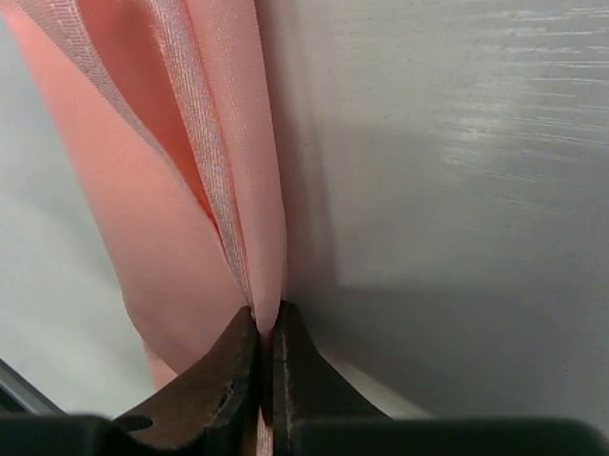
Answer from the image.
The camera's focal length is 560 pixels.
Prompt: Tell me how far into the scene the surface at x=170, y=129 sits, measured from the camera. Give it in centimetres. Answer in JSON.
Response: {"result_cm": 13.3}

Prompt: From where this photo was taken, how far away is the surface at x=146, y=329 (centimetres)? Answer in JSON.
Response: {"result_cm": 19.1}

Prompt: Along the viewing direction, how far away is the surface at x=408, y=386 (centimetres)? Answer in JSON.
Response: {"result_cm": 13.0}

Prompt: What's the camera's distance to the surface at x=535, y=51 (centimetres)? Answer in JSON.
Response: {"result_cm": 8.2}

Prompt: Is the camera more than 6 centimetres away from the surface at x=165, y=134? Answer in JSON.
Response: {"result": true}

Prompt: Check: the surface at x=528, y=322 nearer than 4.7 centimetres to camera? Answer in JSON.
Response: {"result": false}

